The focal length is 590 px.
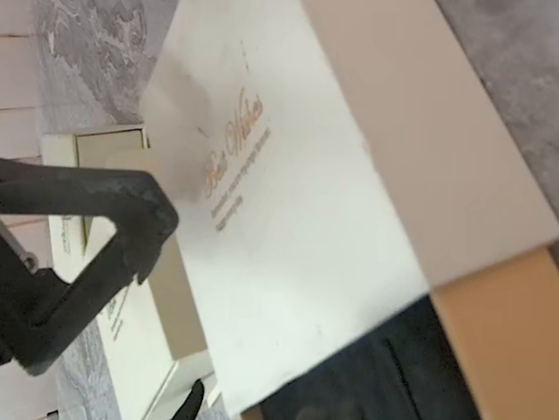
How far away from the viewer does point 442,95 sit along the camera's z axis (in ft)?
0.354

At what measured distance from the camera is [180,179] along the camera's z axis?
0.553 feet

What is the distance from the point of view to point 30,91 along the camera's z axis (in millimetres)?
614

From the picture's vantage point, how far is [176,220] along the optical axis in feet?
0.485

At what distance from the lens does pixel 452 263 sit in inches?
3.62

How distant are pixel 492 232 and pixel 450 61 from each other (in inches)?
1.38

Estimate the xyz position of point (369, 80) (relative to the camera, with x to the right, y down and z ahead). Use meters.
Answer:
(0.016, -0.022, 0.101)

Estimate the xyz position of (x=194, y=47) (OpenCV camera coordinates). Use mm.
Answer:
(-21, -39, 148)

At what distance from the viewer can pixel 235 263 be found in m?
0.145

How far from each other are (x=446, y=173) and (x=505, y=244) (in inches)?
0.58

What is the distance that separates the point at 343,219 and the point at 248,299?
0.148ft

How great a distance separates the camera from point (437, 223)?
94 mm

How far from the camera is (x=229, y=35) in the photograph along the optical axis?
13.1 centimetres

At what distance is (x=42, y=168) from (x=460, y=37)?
0.336 ft

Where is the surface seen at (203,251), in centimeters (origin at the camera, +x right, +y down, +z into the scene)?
(-1.9, 0.9, 16.1)

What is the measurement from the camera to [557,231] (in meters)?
0.105

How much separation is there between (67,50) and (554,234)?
390mm
